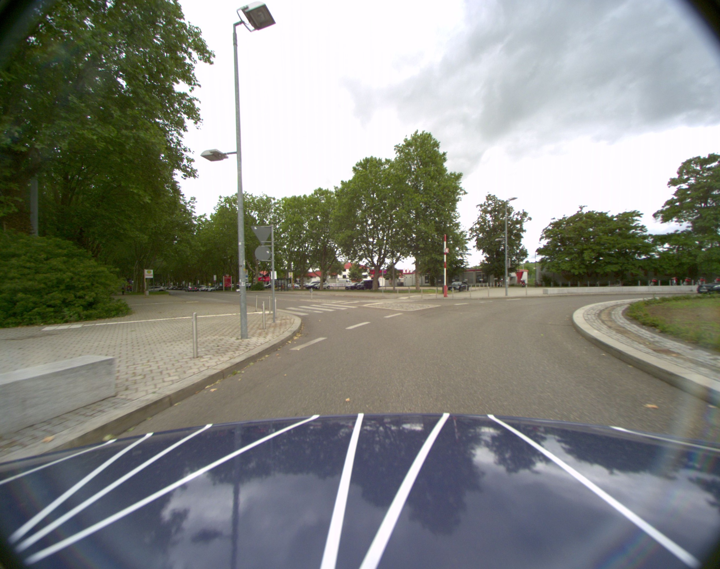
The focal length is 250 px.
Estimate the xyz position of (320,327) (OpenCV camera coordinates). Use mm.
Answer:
(-1641, 1606, 10244)

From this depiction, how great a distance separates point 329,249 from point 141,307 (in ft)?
105

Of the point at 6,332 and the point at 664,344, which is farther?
the point at 6,332

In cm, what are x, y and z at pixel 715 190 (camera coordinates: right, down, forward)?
(3819, -1046, 2727)

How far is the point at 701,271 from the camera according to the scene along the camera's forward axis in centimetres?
2867

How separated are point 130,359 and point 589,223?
152ft

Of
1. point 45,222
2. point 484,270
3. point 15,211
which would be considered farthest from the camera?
point 484,270

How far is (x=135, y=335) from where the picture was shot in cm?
829

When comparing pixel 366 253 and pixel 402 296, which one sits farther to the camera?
pixel 366 253

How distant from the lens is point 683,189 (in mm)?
31991

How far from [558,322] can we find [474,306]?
6960mm

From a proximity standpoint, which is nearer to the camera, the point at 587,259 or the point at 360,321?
the point at 360,321

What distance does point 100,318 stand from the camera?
11131 mm

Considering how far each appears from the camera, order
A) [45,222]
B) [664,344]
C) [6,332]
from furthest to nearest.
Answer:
[45,222]
[6,332]
[664,344]

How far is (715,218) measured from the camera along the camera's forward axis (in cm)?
2740

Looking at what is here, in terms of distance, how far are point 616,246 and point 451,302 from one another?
2782cm

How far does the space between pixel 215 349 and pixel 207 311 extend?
32.3 feet

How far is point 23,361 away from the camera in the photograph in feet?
17.9

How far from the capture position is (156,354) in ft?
19.5

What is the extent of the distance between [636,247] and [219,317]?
47245mm

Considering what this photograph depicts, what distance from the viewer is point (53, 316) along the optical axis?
9874mm

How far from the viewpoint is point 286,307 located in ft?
60.2

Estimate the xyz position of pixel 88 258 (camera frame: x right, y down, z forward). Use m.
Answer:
(-13.44, -1.43, 12.45)
